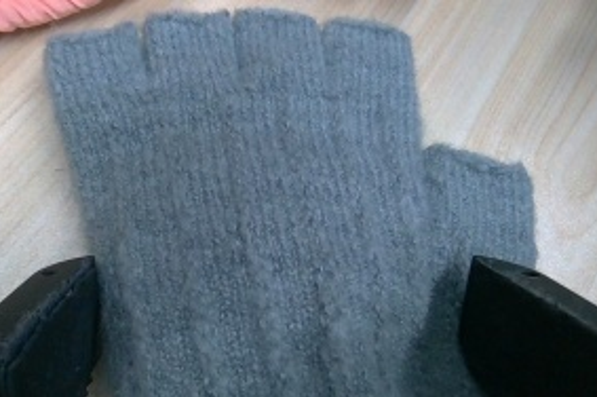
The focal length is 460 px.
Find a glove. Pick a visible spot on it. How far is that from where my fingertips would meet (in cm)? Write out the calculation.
Where the fingertips would meet: pixel (279, 284), depth ≈ 11.4 cm
Glove: pixel (287, 231), depth ≈ 8.8 cm
Forward = object depth − fingertip depth = 8.8 − 11.4 = -2.6 cm
Right of the fingertips ≈ -0.1 cm
Down from the fingertips ≈ -1.2 cm
Total distance = √(forward² + right² + down²) = √((-2.6)² + (-0.1)² + (-1.2)²) = 2.9 cm
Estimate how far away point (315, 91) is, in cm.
9.9
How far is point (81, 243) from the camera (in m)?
0.111
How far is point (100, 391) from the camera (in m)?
0.091
